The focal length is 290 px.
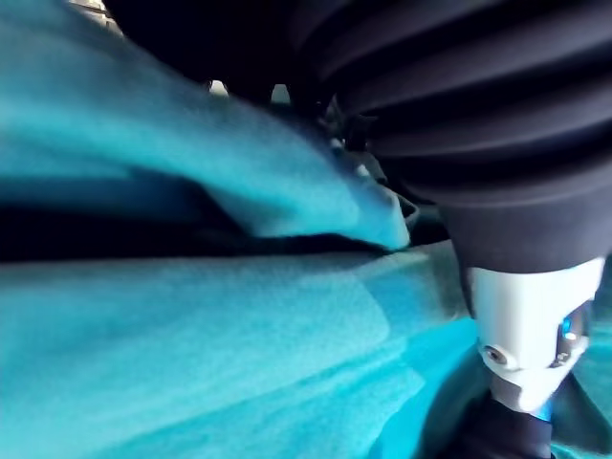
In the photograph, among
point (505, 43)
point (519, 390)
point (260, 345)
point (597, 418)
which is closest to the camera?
point (505, 43)

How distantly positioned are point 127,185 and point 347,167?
0.158ft

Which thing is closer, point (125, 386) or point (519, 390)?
point (125, 386)

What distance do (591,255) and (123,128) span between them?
9.4 centimetres

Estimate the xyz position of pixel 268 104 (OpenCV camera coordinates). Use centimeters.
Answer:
(-1.0, -2.9, 6.4)

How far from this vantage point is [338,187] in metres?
0.07

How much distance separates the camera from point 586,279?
0.06 meters

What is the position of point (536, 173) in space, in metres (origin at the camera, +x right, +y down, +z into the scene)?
(0.038, -0.011, 0.050)

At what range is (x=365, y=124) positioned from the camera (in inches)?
2.61

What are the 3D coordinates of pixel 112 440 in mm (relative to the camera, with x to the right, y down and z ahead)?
(-37, 37, 53)

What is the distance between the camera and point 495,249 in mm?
63

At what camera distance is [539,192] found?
51 mm

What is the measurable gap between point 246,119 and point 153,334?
0.05m

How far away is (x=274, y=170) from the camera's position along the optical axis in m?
0.06

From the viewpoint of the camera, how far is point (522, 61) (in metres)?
0.04

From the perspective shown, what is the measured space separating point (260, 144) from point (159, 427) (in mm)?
62

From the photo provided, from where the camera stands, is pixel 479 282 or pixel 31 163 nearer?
pixel 31 163

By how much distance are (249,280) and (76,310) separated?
0.03 meters

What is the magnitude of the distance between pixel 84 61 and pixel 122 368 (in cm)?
5.3

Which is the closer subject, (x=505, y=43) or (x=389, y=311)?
(x=505, y=43)

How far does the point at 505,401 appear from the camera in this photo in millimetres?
92

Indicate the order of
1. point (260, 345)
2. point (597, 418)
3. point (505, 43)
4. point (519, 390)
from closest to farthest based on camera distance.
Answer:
point (505, 43) → point (260, 345) → point (519, 390) → point (597, 418)

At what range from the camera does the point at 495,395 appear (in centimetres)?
9.3
